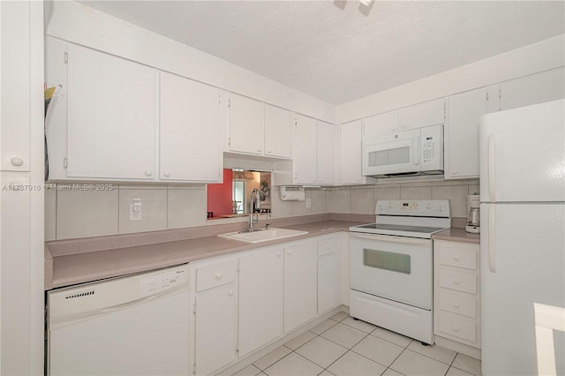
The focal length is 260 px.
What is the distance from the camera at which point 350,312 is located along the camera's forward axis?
2.65 meters

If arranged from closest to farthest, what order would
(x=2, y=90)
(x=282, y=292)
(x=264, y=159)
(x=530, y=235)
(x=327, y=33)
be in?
(x=2, y=90) < (x=530, y=235) < (x=327, y=33) < (x=282, y=292) < (x=264, y=159)

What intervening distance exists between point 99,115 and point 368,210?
2.87 meters

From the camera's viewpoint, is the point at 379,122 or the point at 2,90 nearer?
the point at 2,90

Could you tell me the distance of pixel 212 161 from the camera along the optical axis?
2.07 metres

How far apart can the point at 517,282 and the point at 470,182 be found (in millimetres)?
1233

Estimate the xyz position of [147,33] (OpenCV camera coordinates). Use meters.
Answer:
(-0.90, -1.03, 1.74)

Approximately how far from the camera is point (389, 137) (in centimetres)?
277

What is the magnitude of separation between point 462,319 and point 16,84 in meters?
3.04

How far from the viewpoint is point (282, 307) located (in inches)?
85.4

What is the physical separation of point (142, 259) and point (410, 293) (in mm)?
2124

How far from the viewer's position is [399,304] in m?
2.31

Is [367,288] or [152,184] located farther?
[367,288]

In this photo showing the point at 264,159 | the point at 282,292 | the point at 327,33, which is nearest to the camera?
the point at 327,33

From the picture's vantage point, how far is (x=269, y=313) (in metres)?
2.07

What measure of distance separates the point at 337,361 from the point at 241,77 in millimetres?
2430

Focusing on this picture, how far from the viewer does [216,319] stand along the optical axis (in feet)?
5.69

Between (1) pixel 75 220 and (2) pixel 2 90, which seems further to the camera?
(1) pixel 75 220

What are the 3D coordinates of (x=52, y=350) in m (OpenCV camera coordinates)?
(-1.03, 0.73, 1.17)

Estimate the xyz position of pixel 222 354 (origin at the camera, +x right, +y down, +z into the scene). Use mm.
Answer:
(-404, 1127, 1762)

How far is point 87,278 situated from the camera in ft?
4.09

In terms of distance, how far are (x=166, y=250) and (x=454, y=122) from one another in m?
2.64

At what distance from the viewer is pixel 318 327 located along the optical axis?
251 cm
